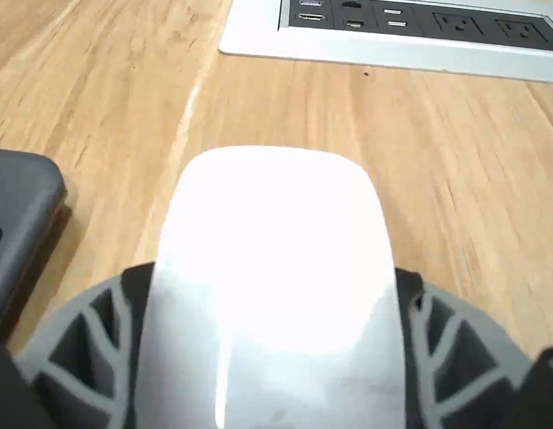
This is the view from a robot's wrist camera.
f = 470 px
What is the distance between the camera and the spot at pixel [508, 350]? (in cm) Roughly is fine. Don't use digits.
eight centimetres
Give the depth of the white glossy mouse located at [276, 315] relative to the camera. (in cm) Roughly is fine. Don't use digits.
ten centimetres
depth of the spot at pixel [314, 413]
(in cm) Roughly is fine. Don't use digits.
nine centimetres
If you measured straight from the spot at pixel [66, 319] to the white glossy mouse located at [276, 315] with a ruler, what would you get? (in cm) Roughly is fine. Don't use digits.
four centimetres
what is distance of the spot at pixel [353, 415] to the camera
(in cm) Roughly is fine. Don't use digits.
nine centimetres
